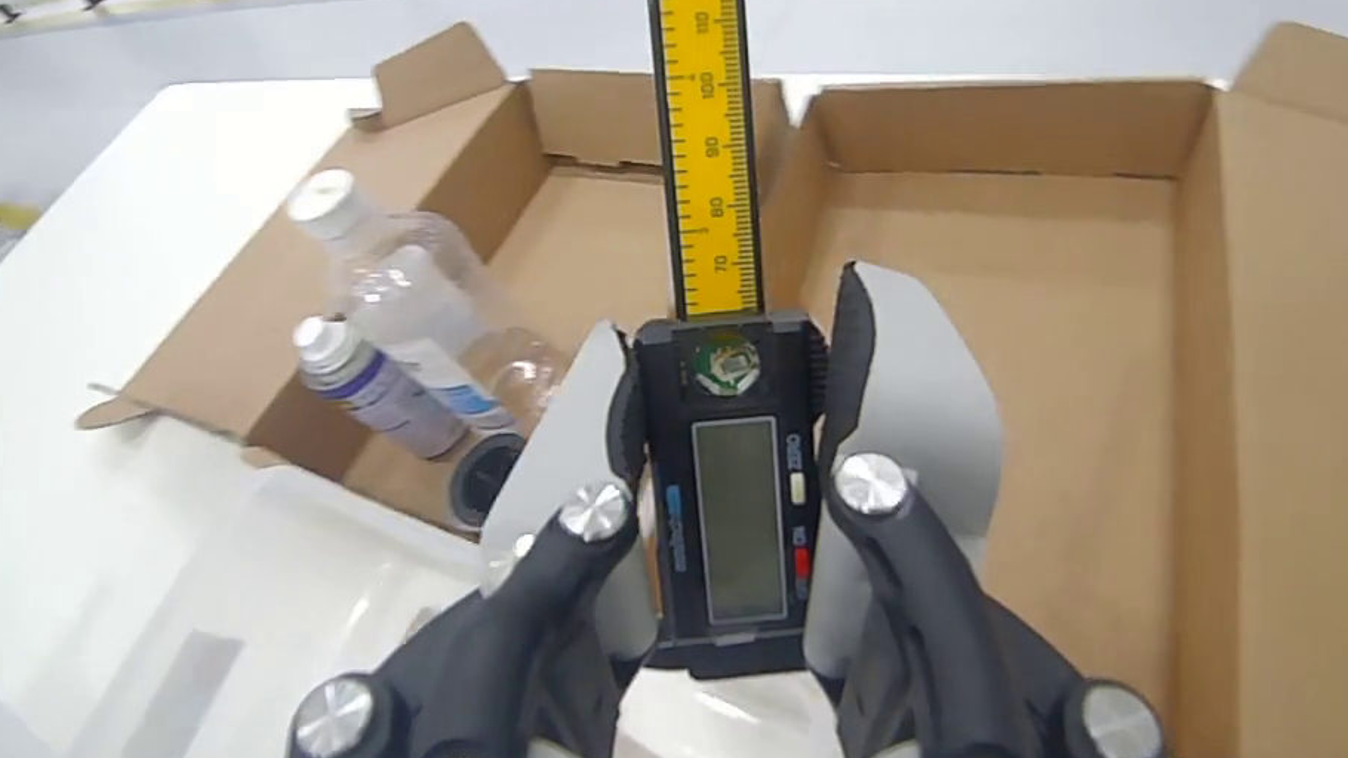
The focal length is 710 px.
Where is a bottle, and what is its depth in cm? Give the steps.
Location: (418, 292)
Edge pixels: (373, 344), (474, 255)
Size in the image = sqrt((474 - 373)**2 + (344 - 255)**2) = 135 px
Physical size ~ 6.3 cm
Distance = focal length * physical size / size in the image = 710 * 6.3 / 135 = 33.1 cm
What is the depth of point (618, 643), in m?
0.091
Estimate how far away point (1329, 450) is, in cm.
25.0
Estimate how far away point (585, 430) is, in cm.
10.2
